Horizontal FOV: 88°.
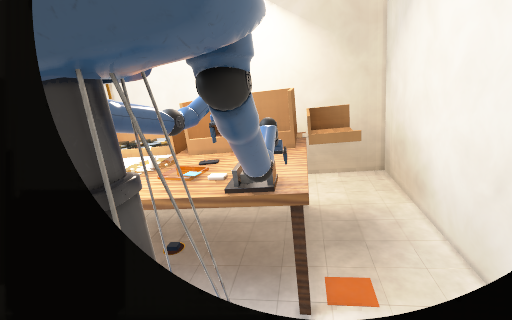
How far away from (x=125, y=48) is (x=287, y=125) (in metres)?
2.315

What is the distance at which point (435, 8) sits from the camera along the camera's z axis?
182.4cm

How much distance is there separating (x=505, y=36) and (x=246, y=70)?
1407mm

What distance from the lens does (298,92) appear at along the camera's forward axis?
321.6cm

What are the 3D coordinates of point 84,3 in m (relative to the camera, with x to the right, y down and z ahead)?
(-0.172, -0.157, 0.266)

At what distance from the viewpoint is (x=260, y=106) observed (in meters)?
2.557

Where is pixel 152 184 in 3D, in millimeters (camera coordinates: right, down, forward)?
(-608, 144, 1559)

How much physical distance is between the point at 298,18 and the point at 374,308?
9.374 ft

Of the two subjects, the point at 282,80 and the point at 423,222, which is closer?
the point at 423,222

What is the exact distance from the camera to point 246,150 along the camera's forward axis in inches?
26.85

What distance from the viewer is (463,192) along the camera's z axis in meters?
1.635

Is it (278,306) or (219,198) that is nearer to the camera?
(219,198)

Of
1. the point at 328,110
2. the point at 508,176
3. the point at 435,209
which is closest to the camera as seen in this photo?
the point at 508,176

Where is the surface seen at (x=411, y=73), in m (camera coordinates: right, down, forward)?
(1.347, -0.749, 2.300)

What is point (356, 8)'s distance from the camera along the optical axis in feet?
9.394

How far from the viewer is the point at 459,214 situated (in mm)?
1695

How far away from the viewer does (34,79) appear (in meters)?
0.015

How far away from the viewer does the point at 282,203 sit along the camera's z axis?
4.008 ft

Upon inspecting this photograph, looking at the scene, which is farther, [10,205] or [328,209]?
[328,209]

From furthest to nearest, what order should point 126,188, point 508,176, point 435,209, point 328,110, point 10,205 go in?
point 328,110, point 435,209, point 508,176, point 126,188, point 10,205

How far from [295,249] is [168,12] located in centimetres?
122.5

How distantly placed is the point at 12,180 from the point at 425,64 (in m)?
2.508

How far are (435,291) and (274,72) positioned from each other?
259.7cm
